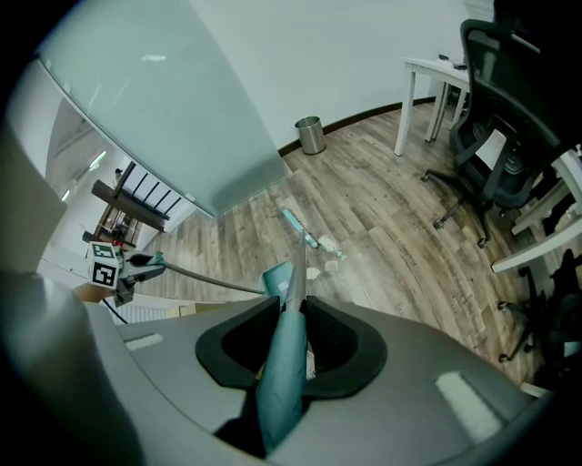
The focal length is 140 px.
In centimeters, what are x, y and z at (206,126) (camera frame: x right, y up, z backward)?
(-56.3, 67.0, -66.5)

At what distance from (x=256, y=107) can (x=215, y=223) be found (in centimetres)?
113.1

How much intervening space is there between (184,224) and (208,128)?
1.341 meters

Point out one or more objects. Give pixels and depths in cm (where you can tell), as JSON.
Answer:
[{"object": "broom handle", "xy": [284, 365]}, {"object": "trash", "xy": [329, 247], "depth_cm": 78.3}]

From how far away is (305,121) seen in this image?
107.9cm

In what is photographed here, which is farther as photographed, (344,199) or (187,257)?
(187,257)

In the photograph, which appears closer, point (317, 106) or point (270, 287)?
point (270, 287)

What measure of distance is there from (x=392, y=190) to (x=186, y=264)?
1946mm

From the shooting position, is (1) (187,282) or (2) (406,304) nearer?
(2) (406,304)

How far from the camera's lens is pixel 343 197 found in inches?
36.43

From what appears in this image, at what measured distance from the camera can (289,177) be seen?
1.183m

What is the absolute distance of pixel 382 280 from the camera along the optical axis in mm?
641

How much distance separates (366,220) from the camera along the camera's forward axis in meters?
0.802

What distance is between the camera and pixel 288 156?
1326 mm

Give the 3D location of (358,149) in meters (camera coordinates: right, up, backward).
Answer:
(0.579, 0.727, -1.069)

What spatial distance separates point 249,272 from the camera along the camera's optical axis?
0.922 meters

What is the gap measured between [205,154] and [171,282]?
140.6 cm

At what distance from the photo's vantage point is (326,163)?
3.653ft
